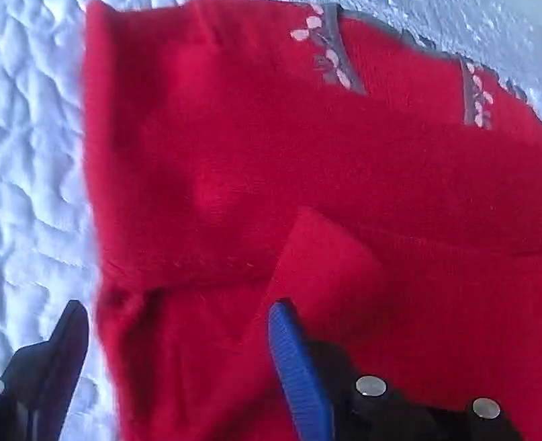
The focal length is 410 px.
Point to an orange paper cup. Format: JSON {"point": null}
Where in the image do you see the red knitted sweater, and how far from the camera (in inches)? Format: JSON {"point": [347, 199], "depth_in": 9.1}
Give the depth of point (276, 8) relative to the camera. Report lengths in inches. Format: JSON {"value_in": 10.5}
